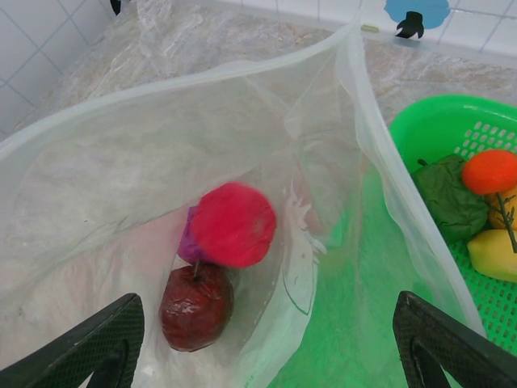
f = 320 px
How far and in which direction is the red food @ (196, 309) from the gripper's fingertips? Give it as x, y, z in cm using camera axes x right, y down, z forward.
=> (-5.9, 6.6, 18.1)
